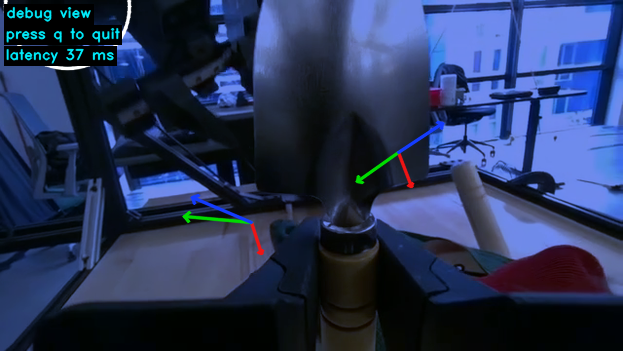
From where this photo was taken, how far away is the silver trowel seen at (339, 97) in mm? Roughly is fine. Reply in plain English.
The silver trowel seen at (339, 97) has a depth from the camera of 79 millimetres.

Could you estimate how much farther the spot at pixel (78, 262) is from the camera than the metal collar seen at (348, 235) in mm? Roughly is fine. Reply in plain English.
Behind the metal collar seen at (348, 235), at a greater camera distance, sits the spot at pixel (78, 262), by 392 millimetres.

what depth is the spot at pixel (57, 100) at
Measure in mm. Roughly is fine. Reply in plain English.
From the lens, the spot at pixel (57, 100) is about 2630 millimetres away.

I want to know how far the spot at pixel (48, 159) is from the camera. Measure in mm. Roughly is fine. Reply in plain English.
The spot at pixel (48, 159) appears at a camera distance of 1973 millimetres.

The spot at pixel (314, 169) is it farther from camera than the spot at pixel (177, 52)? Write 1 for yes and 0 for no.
0

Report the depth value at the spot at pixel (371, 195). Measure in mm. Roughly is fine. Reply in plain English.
The distance from the camera to the spot at pixel (371, 195) is 83 millimetres.

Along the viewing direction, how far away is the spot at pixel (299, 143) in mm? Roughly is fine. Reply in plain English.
In this image, the depth of the spot at pixel (299, 143) is roughly 82 millimetres.

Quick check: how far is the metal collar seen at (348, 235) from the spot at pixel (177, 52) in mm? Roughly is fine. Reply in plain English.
Measured point to point, the metal collar seen at (348, 235) and the spot at pixel (177, 52) are 263 millimetres apart.

